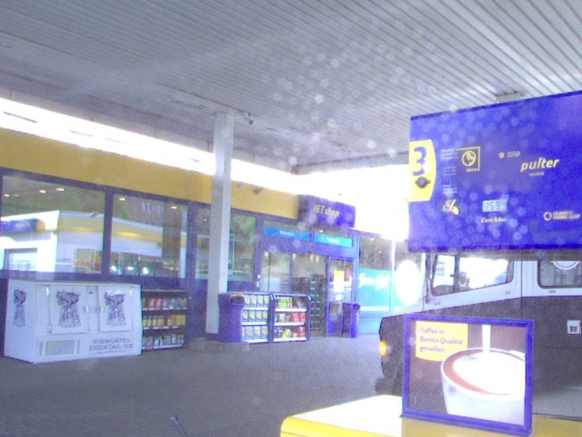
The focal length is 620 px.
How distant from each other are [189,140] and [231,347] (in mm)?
5414

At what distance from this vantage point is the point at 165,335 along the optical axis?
12.3m

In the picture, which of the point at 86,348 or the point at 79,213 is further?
the point at 79,213

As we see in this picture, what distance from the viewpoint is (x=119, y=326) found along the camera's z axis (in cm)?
1099

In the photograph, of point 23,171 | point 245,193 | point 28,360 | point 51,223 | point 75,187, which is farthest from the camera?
point 51,223

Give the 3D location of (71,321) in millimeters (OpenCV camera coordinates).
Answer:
(-3395, 1583, 10414)

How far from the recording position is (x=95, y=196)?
13348 mm

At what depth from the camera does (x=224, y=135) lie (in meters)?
13.1

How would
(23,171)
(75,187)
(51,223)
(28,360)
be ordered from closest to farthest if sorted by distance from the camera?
1. (28,360)
2. (23,171)
3. (75,187)
4. (51,223)

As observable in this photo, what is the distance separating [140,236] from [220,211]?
5.70m

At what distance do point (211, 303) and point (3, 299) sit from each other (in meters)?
3.65

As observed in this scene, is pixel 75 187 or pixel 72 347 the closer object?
pixel 72 347

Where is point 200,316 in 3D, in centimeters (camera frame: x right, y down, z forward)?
(-186, 202, 1348)

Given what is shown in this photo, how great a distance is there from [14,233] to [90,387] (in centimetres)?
410

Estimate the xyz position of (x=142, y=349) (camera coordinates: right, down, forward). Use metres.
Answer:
(-2.57, 2.24, 11.41)

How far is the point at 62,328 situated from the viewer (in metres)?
10.3

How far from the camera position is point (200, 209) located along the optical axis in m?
13.6

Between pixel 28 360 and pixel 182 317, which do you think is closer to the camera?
pixel 28 360

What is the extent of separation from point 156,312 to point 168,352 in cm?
109

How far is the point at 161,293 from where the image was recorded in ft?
41.7

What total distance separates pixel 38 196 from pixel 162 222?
14.6 ft

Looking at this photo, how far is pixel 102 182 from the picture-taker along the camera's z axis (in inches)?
469

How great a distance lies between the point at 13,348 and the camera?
34.3ft
